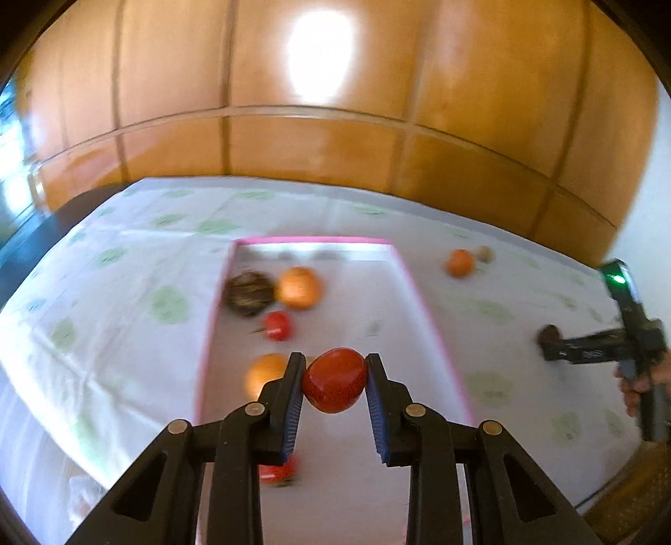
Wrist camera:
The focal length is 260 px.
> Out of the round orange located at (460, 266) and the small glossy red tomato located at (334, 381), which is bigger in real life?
round orange
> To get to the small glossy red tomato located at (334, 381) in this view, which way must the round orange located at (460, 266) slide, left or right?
left
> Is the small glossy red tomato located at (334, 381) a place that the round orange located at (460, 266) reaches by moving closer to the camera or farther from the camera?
closer
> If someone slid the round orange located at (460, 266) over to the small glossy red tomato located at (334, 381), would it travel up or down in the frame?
down
